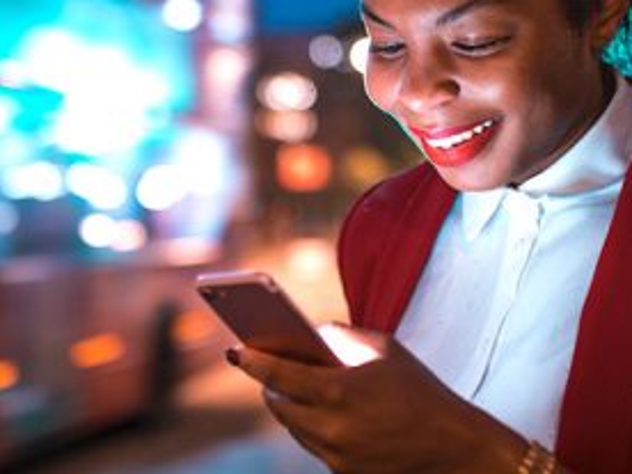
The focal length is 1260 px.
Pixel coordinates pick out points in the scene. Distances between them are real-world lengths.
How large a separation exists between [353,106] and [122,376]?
6041cm

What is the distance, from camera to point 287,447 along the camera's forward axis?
29.2 ft

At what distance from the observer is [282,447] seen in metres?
8.88

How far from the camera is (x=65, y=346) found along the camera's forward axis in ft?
25.9

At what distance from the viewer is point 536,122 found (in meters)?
1.41

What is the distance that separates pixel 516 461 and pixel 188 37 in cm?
862

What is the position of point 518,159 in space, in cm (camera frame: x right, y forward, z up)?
(23, 143, 9)

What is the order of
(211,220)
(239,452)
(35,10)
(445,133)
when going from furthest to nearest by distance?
(211,220)
(239,452)
(35,10)
(445,133)

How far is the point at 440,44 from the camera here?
4.52ft

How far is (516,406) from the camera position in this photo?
4.72 ft

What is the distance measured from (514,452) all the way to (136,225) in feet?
25.8

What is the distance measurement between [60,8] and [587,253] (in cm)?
650

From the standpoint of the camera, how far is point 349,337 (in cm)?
121

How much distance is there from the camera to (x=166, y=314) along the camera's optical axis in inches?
374

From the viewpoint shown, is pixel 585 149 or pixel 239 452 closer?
pixel 585 149

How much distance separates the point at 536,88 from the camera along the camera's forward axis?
139 cm

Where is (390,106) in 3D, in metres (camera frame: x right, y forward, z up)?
(0.09, 1.47, 0.15)

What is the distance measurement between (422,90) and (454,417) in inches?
15.5

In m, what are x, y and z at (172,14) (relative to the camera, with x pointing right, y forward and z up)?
(-1.06, 9.23, 1.65)

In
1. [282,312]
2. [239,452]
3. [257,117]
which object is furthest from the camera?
[257,117]

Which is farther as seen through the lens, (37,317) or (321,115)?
(321,115)

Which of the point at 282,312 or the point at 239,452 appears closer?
the point at 282,312

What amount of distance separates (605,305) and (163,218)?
817 cm
